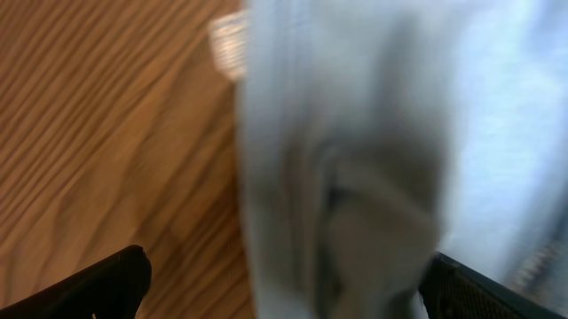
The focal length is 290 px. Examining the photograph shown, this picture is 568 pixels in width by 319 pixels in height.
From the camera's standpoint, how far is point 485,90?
0.08 metres

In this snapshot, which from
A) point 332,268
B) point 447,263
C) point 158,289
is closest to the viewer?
point 447,263

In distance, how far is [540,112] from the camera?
0.08m

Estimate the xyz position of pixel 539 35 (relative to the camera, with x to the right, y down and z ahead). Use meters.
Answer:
(0.072, -0.036, 0.081)

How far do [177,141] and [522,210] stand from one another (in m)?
0.12

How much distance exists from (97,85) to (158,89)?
0.03m

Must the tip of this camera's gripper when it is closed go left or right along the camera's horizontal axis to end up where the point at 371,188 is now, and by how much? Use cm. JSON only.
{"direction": "right", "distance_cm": 3.0}

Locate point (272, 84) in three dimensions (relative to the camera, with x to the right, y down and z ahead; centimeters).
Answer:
(-0.4, -2.6, 9.7)

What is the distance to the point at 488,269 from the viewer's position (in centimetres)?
9.4

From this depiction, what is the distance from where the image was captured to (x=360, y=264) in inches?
3.87

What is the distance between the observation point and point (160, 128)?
0.366 ft

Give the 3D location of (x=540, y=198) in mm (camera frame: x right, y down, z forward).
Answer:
(77, 12, 86)

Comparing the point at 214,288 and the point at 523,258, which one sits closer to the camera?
the point at 523,258

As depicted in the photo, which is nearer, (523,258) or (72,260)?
(523,258)

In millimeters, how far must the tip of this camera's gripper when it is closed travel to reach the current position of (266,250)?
14

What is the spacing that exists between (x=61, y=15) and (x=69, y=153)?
55mm

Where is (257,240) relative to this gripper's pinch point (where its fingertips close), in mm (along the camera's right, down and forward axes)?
(-9, -3, 13)

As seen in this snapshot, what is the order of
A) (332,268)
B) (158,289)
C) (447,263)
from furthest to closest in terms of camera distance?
(158,289) > (332,268) > (447,263)

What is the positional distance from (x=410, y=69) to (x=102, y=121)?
117 millimetres

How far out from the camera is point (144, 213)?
12.0 cm

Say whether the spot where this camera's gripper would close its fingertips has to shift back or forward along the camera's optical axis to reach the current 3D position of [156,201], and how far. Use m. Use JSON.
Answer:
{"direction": "forward", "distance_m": 0.022}

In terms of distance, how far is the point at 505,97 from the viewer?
83 millimetres

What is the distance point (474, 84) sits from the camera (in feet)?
0.28

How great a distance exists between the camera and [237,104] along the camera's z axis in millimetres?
102

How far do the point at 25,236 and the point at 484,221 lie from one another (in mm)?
193

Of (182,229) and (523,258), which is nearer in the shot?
(523,258)

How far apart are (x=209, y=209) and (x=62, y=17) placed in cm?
9.5
